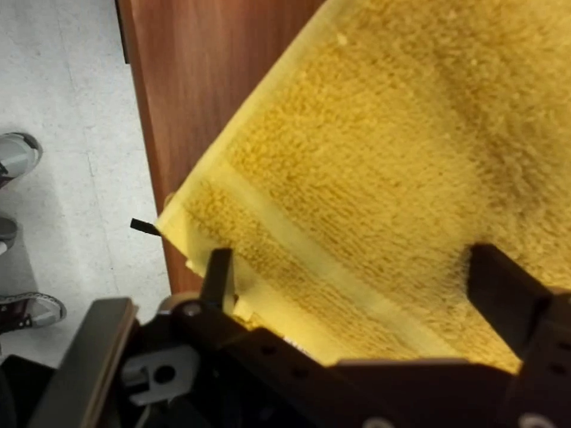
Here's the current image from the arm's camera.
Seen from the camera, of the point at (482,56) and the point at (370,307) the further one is the point at (370,307).
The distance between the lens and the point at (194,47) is 138 mm.
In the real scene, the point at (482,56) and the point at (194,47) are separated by 90 mm, point to point.
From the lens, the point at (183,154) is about 153 mm away.
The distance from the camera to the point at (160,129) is 149 mm.
